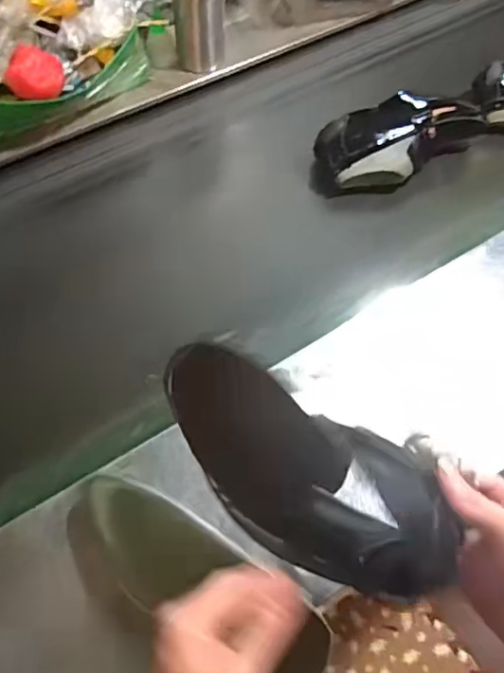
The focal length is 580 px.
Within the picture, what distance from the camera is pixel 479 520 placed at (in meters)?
0.400

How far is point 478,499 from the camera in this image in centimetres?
40.8

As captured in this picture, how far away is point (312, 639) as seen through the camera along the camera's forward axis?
132.6 centimetres

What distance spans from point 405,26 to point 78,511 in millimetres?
914

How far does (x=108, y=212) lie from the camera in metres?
0.976

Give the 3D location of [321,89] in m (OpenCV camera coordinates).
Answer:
(0.119, -0.423, 0.964)

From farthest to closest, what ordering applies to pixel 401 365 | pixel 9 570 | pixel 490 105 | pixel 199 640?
pixel 490 105 → pixel 401 365 → pixel 9 570 → pixel 199 640

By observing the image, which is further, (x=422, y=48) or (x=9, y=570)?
(x=422, y=48)

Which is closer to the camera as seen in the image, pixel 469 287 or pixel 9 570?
pixel 9 570

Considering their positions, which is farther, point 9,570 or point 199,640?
point 9,570

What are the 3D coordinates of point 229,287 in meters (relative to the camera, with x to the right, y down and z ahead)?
(-0.030, -0.066, 0.762)

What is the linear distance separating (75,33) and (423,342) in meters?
0.645

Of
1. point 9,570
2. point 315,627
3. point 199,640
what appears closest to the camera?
point 199,640

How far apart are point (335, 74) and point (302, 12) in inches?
6.11

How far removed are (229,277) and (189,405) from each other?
0.296 meters

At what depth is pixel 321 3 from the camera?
1.020 m

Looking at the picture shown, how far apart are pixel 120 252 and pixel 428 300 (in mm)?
529

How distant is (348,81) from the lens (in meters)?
0.959

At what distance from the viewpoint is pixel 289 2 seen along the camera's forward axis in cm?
99.7

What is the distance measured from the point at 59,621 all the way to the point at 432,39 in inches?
38.74

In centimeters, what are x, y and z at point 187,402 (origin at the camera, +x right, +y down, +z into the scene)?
(-5.7, 5.7, 50.8)

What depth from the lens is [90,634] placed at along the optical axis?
592 mm

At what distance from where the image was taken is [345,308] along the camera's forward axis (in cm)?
79.0
